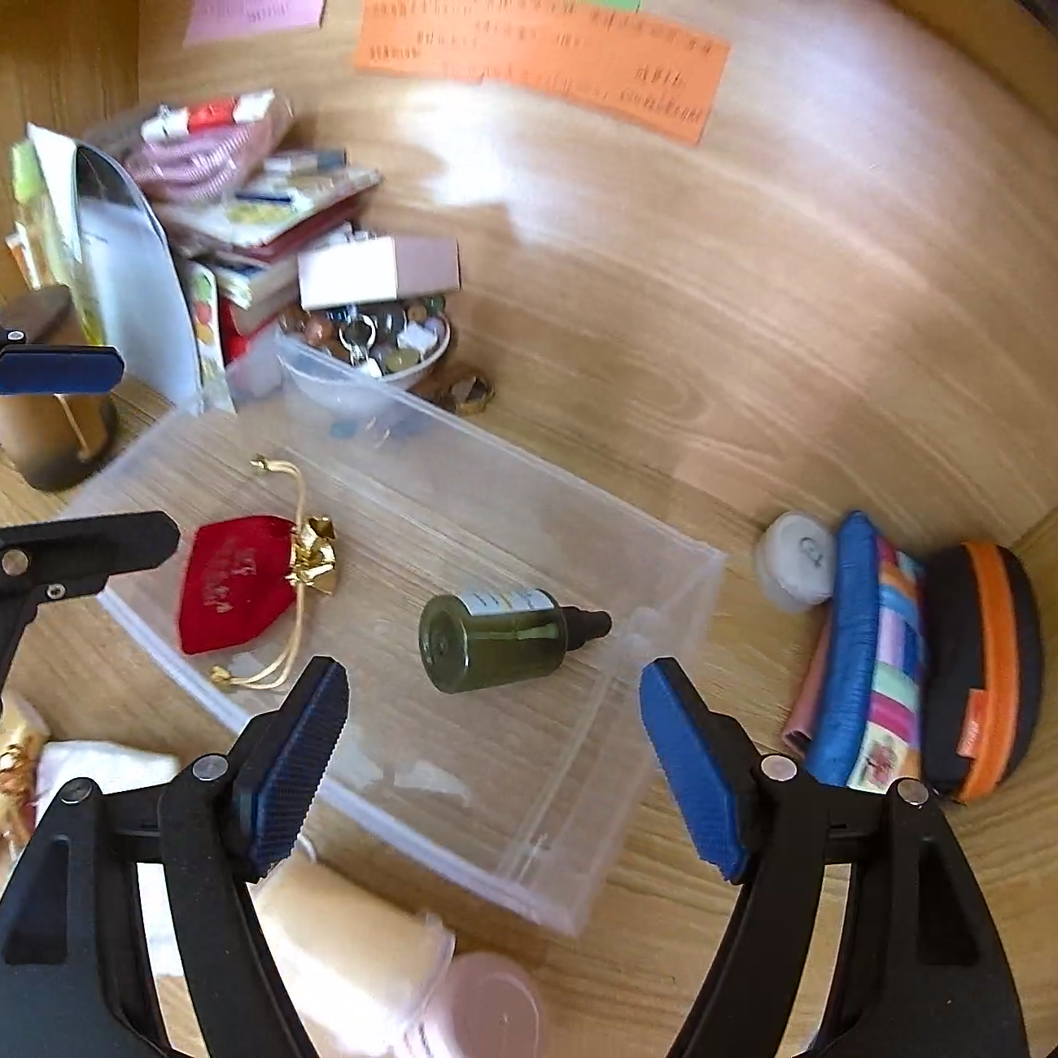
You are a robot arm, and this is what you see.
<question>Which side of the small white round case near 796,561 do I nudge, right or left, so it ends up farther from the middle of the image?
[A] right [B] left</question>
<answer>B</answer>
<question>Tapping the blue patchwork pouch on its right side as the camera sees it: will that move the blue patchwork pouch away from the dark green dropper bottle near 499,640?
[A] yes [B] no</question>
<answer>B</answer>
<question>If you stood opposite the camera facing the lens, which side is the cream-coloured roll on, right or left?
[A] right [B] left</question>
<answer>A</answer>
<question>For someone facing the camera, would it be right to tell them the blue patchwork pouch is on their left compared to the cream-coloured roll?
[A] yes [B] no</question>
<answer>A</answer>
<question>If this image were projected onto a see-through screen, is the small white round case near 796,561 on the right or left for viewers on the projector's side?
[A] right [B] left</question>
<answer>A</answer>
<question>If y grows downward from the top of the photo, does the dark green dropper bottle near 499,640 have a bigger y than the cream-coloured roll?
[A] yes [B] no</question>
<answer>B</answer>
